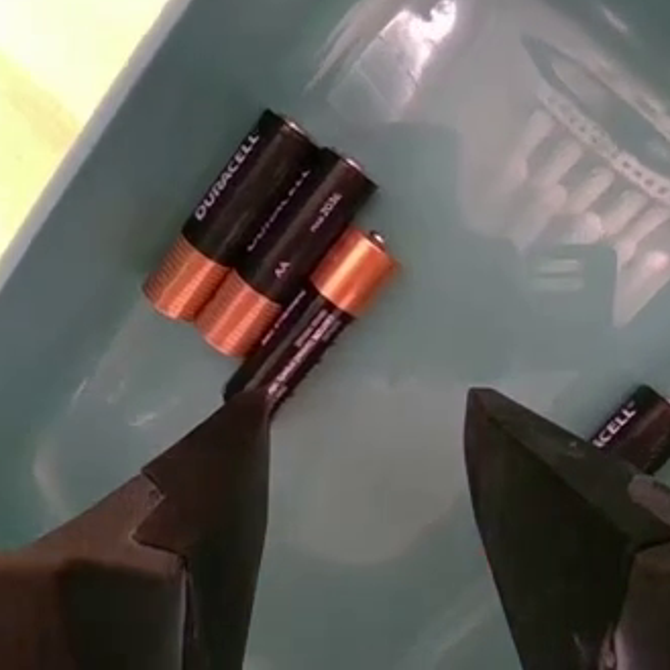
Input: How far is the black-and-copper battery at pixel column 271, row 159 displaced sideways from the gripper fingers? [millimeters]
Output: Left by 16 millimeters
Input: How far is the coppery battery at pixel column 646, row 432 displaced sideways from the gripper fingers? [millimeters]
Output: Right by 63 millimeters
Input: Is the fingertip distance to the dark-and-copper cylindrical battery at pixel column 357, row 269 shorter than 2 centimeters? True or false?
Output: False
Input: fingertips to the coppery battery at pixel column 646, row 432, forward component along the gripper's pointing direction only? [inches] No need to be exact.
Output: 1 inch
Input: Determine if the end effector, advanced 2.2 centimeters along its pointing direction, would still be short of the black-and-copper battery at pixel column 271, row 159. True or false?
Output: True
